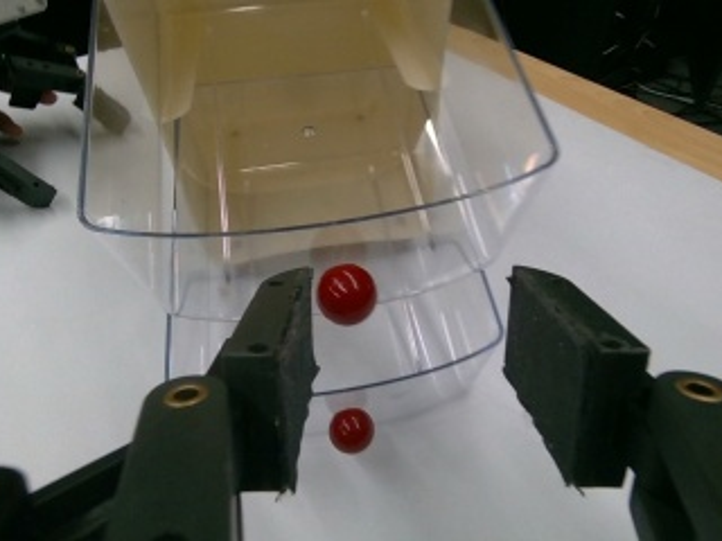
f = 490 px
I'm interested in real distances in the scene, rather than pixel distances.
how far between point 68,375 and point 569,267
Roughly is fine.
27 cm

If you measured from the camera, would point 217,346 or point 585,458 be closer?
point 585,458

Is it the case that point 68,375 is closer to the camera than point 626,73?
yes

If I'm looking through this camera, how far away is point 348,181? Roughly is fine.
31 cm

point 569,267 further than 12 cm from cam
yes

How far from the camera would you say point 377,431 is? Roughly is fine.
22 cm

